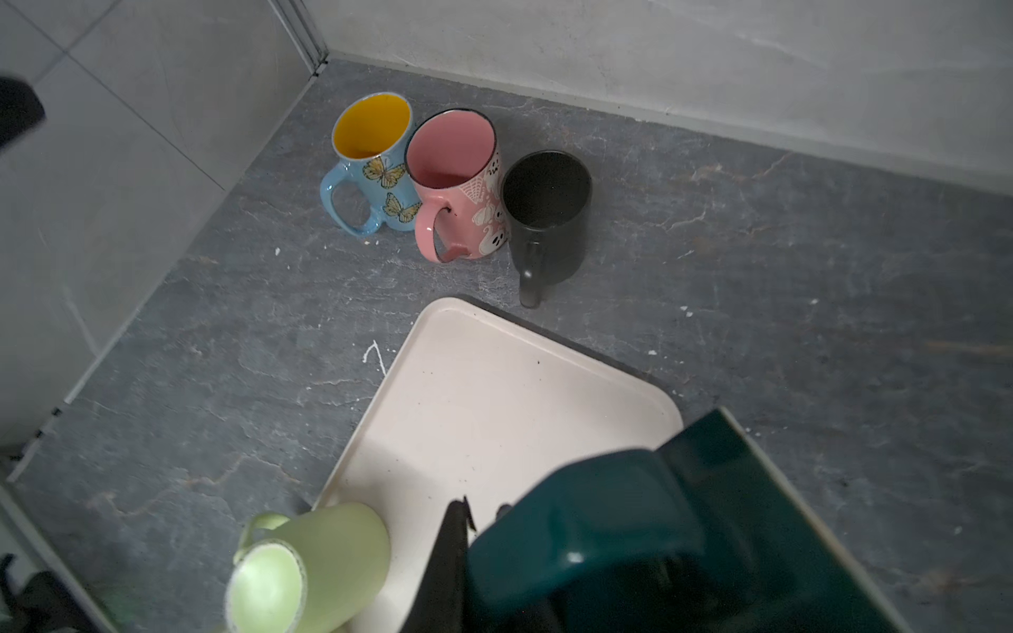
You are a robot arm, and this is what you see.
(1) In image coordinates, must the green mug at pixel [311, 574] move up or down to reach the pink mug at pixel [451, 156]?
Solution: up
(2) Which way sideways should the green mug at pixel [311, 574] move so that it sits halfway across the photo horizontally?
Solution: right
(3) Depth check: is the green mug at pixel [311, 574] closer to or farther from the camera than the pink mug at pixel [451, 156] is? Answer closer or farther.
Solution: closer
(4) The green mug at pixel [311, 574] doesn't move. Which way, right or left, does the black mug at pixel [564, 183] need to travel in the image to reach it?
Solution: left
